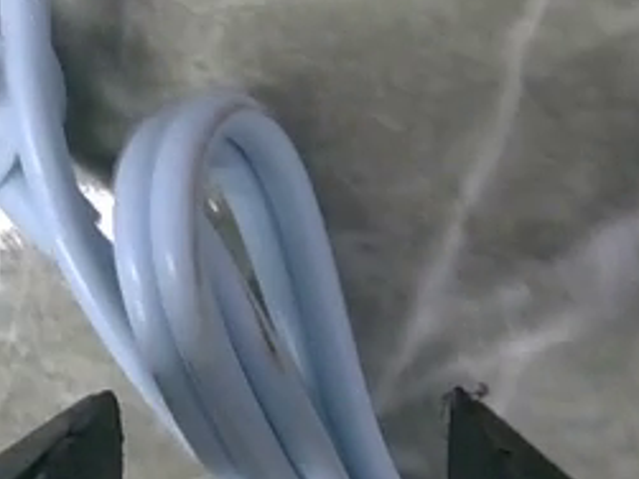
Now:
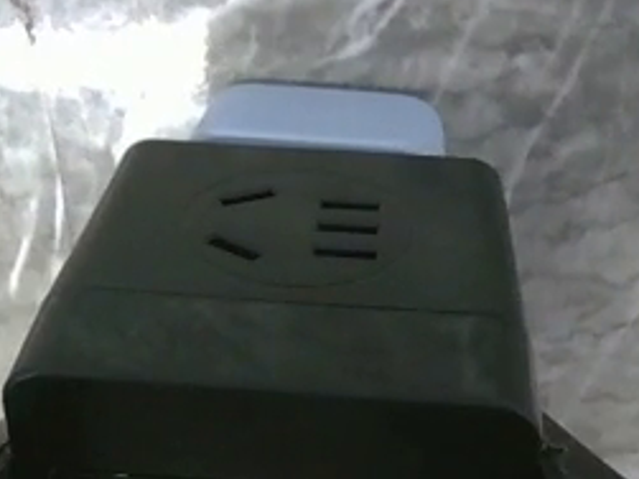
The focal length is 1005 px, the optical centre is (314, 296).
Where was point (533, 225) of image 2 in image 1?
out of view
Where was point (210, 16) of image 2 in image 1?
out of view
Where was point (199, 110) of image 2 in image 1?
out of view
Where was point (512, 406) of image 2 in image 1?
moved
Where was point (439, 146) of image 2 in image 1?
out of view
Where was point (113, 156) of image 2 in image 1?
out of view
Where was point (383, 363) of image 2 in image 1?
out of view
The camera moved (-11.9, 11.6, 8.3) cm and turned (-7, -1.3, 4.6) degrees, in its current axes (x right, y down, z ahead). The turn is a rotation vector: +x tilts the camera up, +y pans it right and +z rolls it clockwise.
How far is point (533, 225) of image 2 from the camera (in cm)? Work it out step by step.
Same point in image 1: out of view, so can't triangulate
Estimated depth ≈ 18.8 cm
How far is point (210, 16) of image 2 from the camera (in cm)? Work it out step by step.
Same point in image 1: out of view, so can't triangulate
Estimated depth ≈ 17.4 cm
